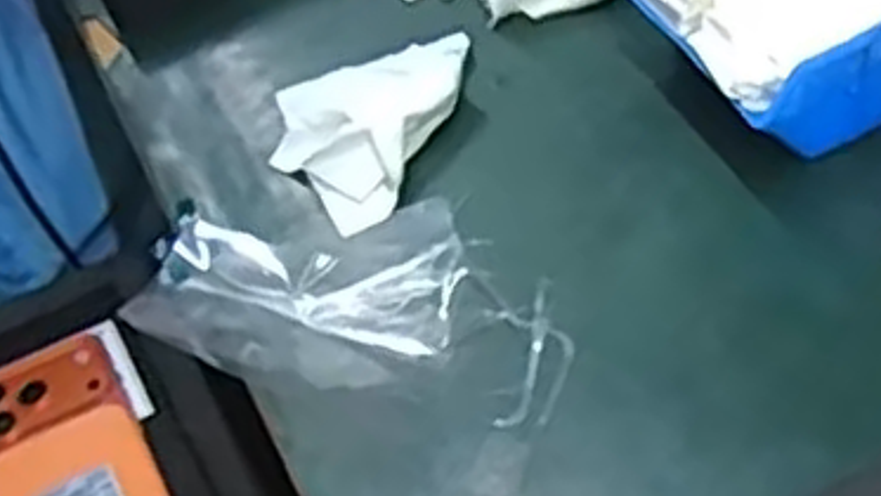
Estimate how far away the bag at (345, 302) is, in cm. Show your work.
Opposite edges: (124, 304), (561, 387)
Actual size ~ 17.9 cm
Size in the image = sqrt((561 - 124)**2 + (387 - 304)**2) = 445 px
Focal length ~ 1360 px
Depth = focal length * actual size / size in the image = 1360 * 17.9 / 445 = 54.7 cm
